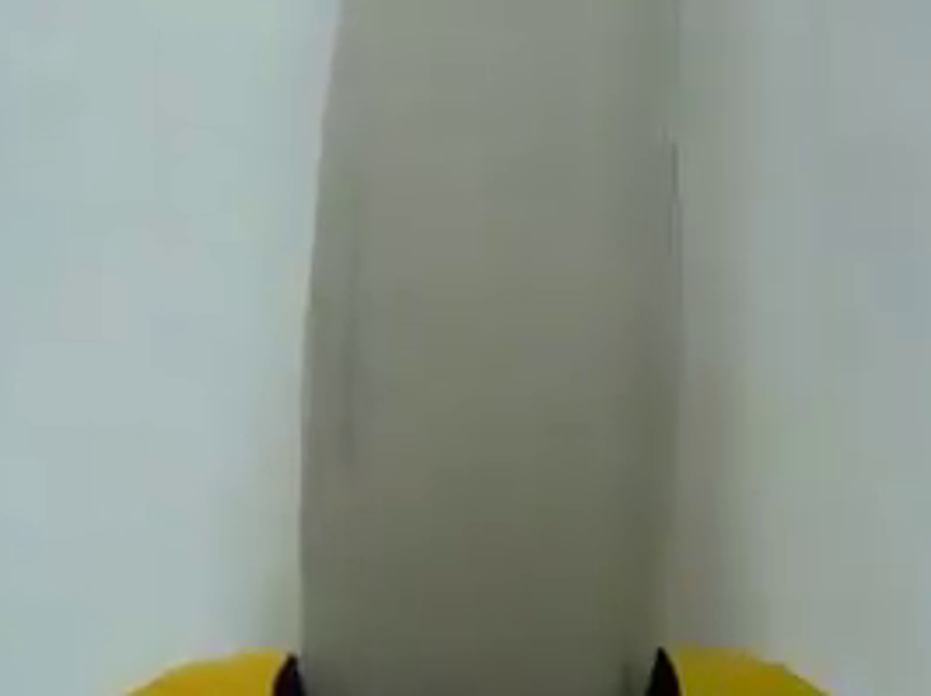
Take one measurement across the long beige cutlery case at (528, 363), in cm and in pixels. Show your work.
True size ≈ 5.5 cm
Edges: (307, 350), (677, 373)
Apparent size = sqrt((677 - 307)^2 + (373 - 350)^2) = 371 px
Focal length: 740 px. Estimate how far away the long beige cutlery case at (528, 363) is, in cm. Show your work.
Distance from the camera = focal length * true size / apparent size = 740 * 5.5 / 371 = 11.0 cm
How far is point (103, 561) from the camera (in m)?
0.138
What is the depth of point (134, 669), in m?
0.135
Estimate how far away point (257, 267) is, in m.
0.149
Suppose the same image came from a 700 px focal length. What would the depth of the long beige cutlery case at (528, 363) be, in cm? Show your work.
Distance from the camera = focal length * true size / apparent size = 700 * 5.5 / 371 = 10.4 cm
